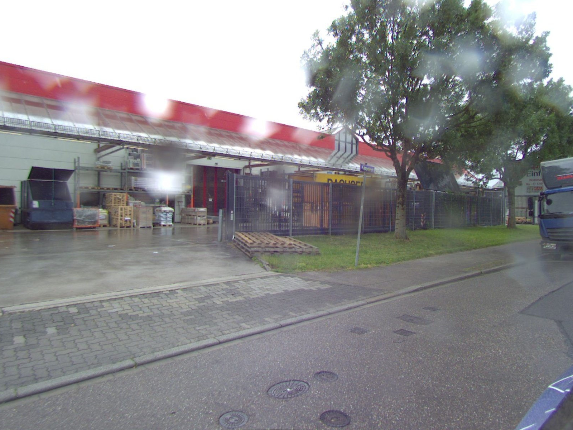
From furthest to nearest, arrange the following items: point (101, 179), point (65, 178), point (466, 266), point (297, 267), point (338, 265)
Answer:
point (101, 179) > point (65, 178) > point (466, 266) > point (338, 265) > point (297, 267)

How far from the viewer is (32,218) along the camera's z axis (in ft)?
54.9

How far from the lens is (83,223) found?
18.3 metres

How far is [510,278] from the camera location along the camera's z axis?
8580 millimetres

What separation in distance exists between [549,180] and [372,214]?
7.93 meters

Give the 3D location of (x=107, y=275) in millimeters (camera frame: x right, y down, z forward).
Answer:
(-3620, 1176, 7095)

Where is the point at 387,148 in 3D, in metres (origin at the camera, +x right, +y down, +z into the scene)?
(4.37, -2.79, 15.52)

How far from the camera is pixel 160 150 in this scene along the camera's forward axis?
24.2 meters

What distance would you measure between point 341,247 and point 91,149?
1842cm

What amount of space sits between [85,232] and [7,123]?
605 centimetres

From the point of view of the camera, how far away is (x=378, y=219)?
2041 centimetres

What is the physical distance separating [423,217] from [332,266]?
660 inches

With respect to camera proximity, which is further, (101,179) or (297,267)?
(101,179)

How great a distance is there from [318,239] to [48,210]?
43.9 feet

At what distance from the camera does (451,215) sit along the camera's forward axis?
82.0 feet

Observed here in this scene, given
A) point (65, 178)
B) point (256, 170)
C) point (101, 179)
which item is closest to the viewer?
point (65, 178)

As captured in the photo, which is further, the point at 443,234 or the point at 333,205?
the point at 443,234

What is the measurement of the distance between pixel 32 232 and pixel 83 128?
8279mm

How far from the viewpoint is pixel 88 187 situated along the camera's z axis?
21.2 metres

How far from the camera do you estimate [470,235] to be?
63.2 feet

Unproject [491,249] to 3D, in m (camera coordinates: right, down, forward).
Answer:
(8.32, 1.36, 14.74)

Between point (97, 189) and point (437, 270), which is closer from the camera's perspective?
point (437, 270)

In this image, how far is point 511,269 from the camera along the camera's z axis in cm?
1049
